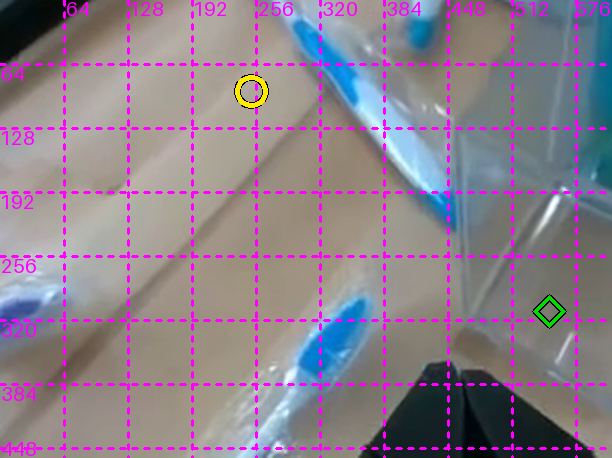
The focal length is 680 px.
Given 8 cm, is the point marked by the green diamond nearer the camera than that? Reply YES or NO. NO
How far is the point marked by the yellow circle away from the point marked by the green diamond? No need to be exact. 14 cm
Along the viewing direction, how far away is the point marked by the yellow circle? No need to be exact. 26 cm
